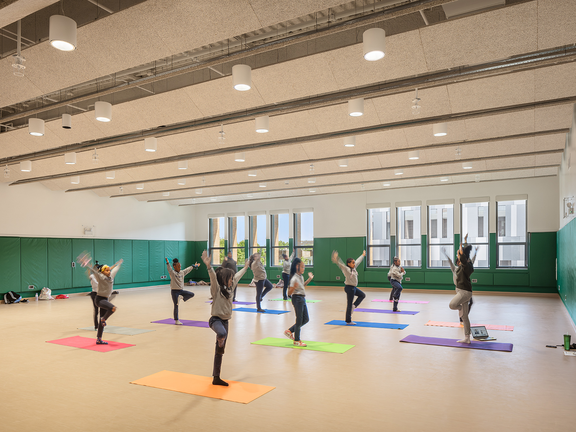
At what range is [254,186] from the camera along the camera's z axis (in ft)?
56.3

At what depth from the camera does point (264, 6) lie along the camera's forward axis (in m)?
5.27

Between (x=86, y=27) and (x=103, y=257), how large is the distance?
14.2m

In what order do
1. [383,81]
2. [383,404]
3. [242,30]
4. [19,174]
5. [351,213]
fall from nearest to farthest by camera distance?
[383,404]
[242,30]
[383,81]
[19,174]
[351,213]

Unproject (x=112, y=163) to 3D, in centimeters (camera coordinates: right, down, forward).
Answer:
(-535, -162, 1292)

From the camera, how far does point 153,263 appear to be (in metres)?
21.0

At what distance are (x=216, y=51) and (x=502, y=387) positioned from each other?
271 inches

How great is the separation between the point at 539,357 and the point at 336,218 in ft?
43.9

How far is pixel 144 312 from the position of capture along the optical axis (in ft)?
38.8

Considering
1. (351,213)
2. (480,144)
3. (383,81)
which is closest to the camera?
(383,81)

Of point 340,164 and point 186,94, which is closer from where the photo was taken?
point 186,94

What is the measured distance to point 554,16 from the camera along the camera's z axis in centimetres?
535

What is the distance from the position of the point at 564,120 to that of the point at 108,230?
17379 mm

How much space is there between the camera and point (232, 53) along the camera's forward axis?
6341 millimetres

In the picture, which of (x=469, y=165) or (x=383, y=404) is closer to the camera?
(x=383, y=404)

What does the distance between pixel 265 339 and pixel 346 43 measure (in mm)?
5418

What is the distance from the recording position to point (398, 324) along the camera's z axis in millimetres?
9332

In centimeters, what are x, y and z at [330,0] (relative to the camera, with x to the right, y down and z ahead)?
(50, -257, 506)

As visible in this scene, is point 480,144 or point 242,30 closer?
point 242,30

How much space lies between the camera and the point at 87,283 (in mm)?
17923

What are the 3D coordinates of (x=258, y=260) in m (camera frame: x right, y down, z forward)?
(-0.81, 1.22, 11.67)

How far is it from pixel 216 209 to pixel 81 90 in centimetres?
1323

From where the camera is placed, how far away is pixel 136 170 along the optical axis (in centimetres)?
1450
